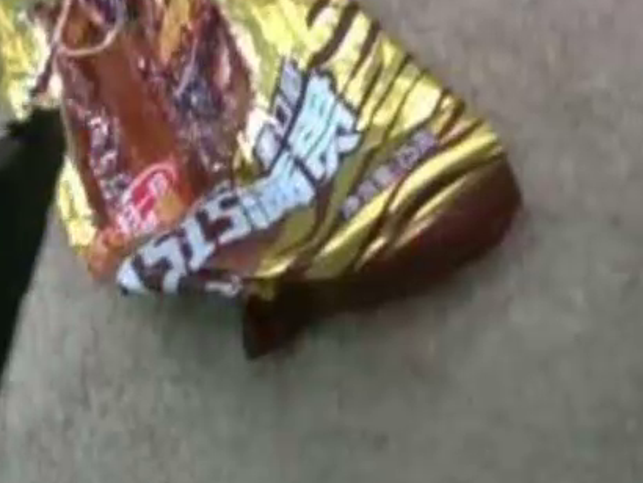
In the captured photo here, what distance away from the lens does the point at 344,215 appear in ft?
0.510

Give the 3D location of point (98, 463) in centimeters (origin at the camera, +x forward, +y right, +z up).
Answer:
(16.9, -4.8, -3.6)

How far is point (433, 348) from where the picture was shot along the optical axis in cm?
15.0

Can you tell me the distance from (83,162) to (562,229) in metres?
0.111

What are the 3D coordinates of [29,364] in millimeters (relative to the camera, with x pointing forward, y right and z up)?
(184, -70, -22)

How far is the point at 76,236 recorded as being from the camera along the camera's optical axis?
0.180 m

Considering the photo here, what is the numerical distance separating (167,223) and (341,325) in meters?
0.042

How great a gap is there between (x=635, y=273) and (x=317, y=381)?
0.062 m

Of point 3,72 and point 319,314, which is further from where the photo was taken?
point 3,72

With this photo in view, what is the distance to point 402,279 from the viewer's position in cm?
15.4

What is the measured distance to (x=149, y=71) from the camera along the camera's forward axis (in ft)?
0.617

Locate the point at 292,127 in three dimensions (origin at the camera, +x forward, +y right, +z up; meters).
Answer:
(0.165, -0.006, 0.019)

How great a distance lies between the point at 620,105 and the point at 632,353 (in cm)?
3.8

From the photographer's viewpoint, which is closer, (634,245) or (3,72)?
(634,245)

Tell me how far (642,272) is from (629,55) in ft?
0.115

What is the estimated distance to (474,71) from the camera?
0.546 feet

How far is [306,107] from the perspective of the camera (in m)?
0.165

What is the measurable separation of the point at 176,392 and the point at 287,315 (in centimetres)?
2.8

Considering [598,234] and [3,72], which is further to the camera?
[3,72]

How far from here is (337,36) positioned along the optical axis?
166 mm

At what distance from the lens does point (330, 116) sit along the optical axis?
0.532ft
